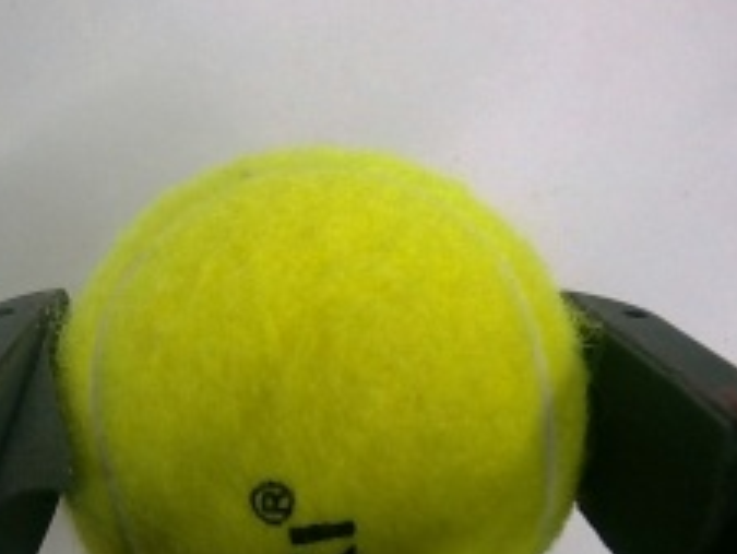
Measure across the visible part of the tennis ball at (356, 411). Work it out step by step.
Actual span: about 5.1 cm
Edges: (74, 433), (584, 395)
Apparent span = sqrt((584 - 74)^2 + (433 - 395)^2) = 511 px
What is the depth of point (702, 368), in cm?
6.9
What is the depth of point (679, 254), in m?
0.195
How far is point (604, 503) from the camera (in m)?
0.080
